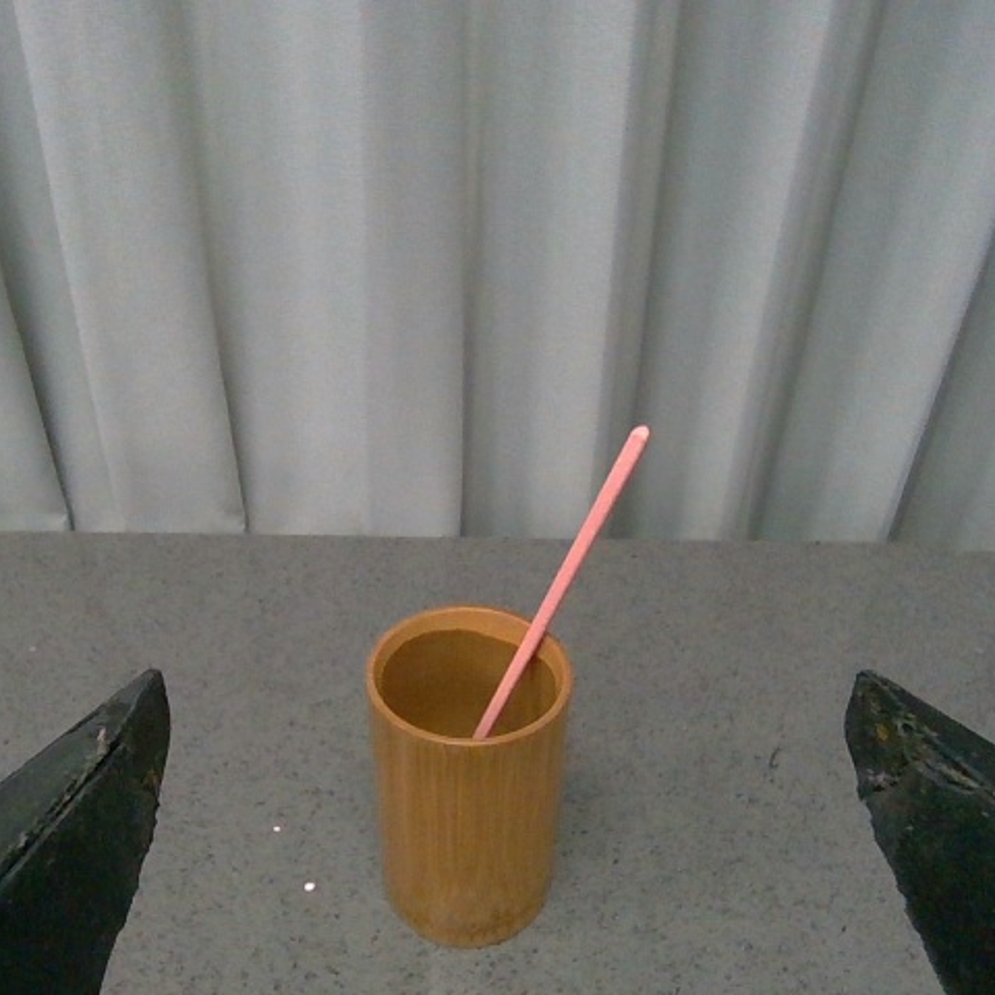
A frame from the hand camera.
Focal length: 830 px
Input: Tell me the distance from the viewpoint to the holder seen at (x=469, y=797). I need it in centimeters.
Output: 31.3 centimeters or so.
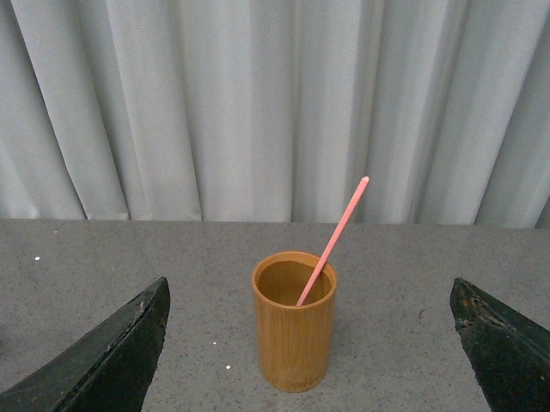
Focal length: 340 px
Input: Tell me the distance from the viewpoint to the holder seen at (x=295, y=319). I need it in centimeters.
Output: 30.6 centimeters or so.
